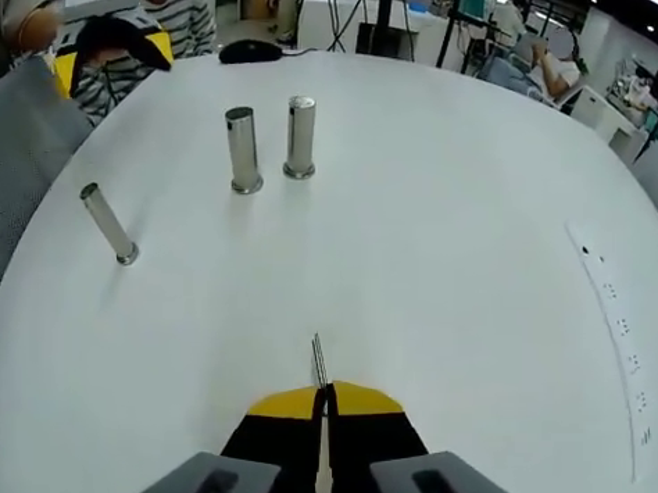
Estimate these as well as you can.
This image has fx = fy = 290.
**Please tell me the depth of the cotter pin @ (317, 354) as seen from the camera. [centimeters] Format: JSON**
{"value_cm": 14.8}

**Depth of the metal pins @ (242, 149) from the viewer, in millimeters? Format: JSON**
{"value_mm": 189}

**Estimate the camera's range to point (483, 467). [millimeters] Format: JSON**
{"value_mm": 112}

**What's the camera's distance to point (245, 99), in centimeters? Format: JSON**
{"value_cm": 32.3}

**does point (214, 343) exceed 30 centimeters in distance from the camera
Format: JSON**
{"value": false}

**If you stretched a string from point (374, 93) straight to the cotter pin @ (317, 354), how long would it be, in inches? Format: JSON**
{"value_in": 13.8}

